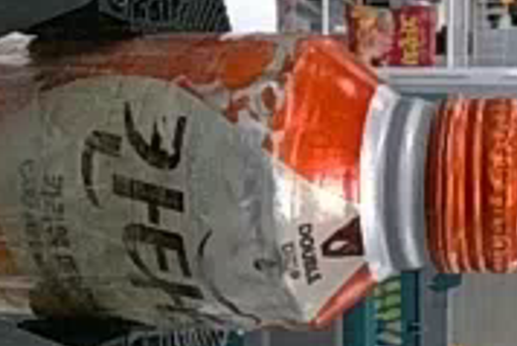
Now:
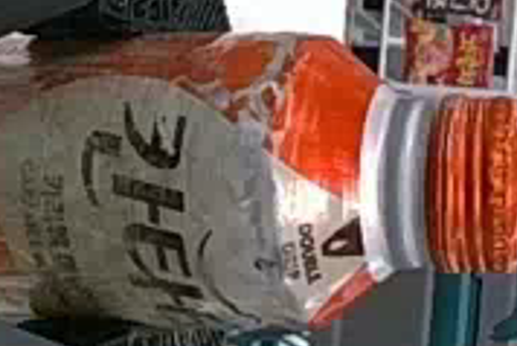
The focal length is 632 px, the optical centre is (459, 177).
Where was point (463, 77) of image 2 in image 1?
[406, 57]
